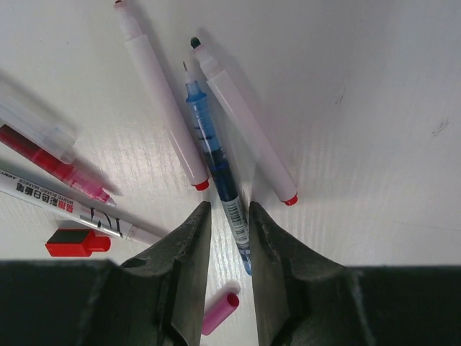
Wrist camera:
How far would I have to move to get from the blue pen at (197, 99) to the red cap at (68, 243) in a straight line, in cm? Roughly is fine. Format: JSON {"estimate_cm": 11}
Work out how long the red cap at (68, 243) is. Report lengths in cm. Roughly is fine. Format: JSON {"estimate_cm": 3}
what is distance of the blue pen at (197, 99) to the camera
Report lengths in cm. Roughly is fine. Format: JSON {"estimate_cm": 12}
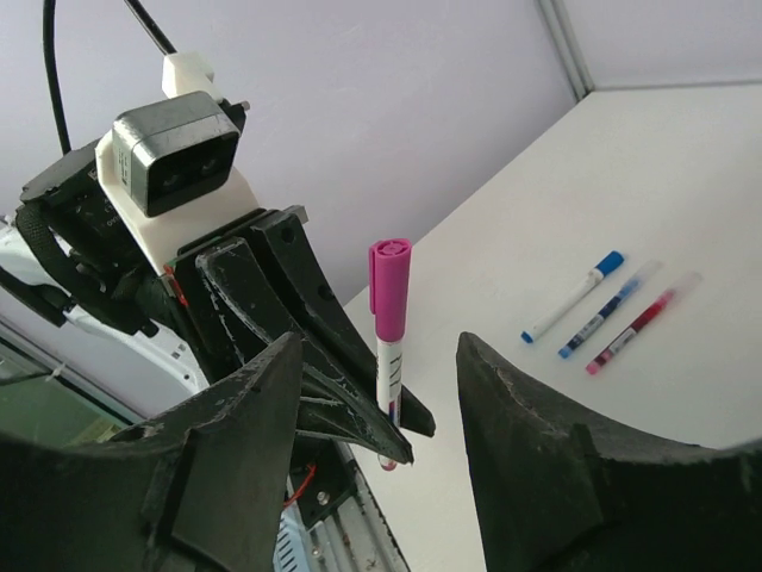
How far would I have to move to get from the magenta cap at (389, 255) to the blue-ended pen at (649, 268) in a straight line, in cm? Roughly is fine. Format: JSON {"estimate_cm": 44}
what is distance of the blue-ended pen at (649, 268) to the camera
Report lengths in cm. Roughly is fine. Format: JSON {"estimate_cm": 49}
